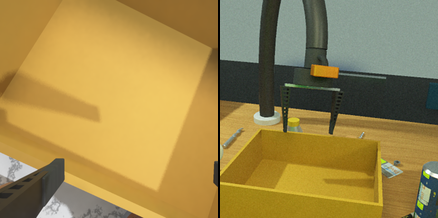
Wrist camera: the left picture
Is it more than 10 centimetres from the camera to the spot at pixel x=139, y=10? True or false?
True
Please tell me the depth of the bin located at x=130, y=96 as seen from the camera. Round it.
25 centimetres
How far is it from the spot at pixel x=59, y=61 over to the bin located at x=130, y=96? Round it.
10 centimetres
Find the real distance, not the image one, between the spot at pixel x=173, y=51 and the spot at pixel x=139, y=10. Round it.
8 centimetres
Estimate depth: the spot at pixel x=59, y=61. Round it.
25 centimetres
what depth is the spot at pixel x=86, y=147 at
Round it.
23 centimetres
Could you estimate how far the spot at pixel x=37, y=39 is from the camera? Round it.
25 centimetres
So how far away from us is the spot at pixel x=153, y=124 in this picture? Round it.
24 centimetres
